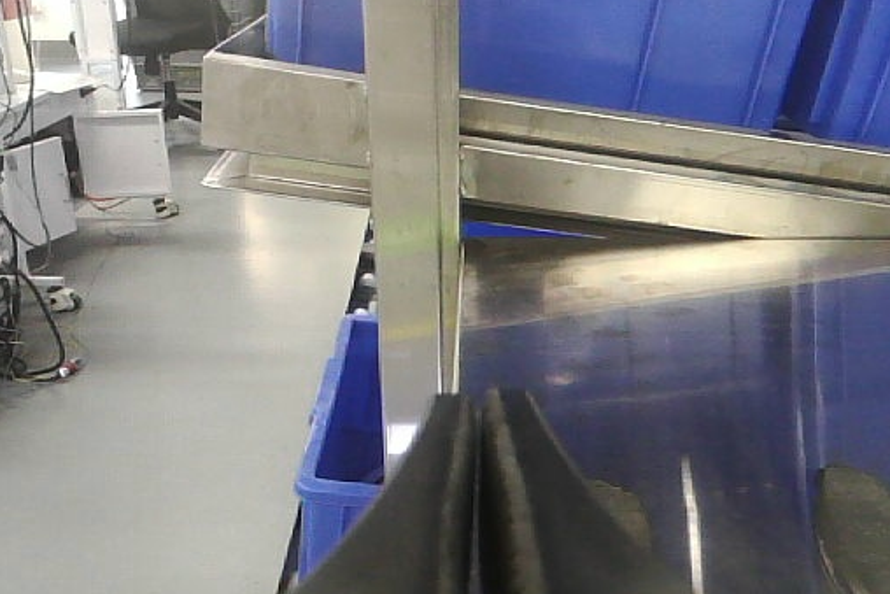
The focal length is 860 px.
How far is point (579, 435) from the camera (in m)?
0.413
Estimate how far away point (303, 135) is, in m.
0.653
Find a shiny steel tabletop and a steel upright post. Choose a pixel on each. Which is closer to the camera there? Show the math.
Shiny steel tabletop: pixel (726, 361), depth ~ 47.9 cm
Steel upright post: pixel (410, 114), depth ~ 60.2 cm
Depths: 47.9 < 60.2
Answer: shiny steel tabletop
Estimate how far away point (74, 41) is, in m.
2.543
